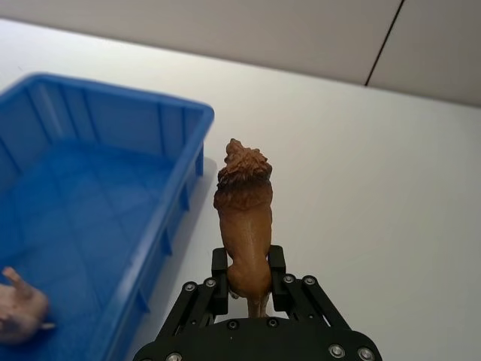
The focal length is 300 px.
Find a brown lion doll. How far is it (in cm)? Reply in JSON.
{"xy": [244, 207], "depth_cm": 16.2}
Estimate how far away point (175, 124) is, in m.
0.283
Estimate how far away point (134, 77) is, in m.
0.422
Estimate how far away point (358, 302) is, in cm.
23.8
